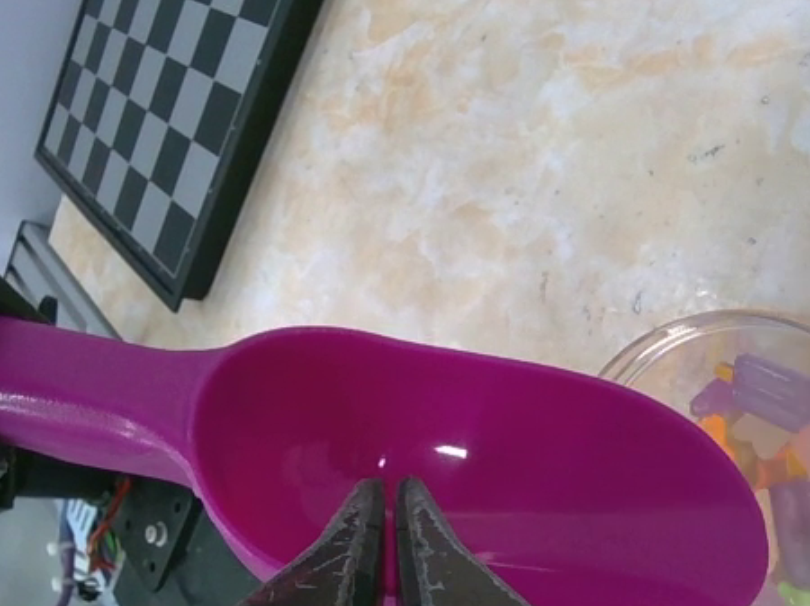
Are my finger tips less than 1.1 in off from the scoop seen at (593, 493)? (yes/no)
no
